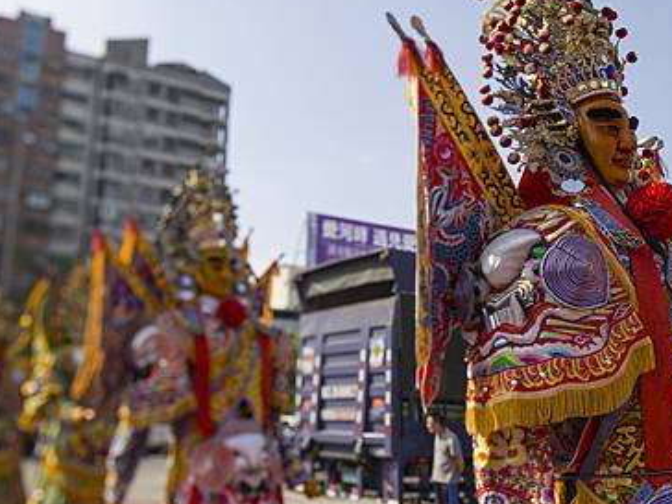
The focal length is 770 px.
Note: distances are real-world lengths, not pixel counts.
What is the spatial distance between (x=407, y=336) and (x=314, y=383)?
181 centimetres

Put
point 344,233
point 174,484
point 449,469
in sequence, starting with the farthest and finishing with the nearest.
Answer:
1. point 344,233
2. point 449,469
3. point 174,484

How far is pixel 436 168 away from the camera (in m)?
2.58

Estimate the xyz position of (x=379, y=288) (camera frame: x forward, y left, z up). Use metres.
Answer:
(8.82, -0.50, -0.42)

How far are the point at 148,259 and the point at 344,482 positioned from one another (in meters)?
6.20

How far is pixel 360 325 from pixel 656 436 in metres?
6.49

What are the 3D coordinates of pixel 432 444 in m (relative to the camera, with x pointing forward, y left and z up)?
(8.21, -1.04, -2.05)

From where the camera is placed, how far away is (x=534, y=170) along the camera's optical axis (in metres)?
2.58

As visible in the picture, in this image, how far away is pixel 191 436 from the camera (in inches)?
144

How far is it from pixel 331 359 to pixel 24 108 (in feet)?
25.6

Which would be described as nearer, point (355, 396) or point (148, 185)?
point (148, 185)

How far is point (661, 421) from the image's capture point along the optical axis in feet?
7.28

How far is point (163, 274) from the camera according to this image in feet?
12.5

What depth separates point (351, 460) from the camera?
8744 millimetres

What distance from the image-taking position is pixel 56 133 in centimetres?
171

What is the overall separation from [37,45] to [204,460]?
2303mm

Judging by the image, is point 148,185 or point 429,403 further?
point 429,403

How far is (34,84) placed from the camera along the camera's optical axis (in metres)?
1.68

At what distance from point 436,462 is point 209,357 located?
4279mm

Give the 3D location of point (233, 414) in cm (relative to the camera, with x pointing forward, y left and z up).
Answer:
(368, 48, -77)

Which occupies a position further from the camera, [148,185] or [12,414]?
[12,414]

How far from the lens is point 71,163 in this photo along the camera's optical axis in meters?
1.76

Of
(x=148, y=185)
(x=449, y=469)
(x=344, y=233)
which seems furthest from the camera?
(x=344, y=233)
